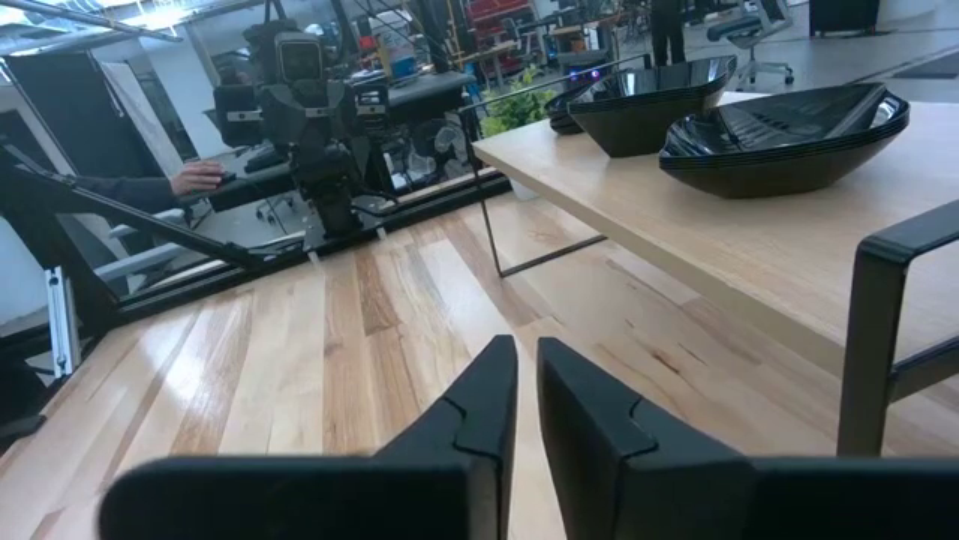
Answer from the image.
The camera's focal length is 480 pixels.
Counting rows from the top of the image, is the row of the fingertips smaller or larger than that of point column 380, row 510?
smaller
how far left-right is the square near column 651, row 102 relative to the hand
86 mm right
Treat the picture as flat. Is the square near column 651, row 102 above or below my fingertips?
above
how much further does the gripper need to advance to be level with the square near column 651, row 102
192 mm
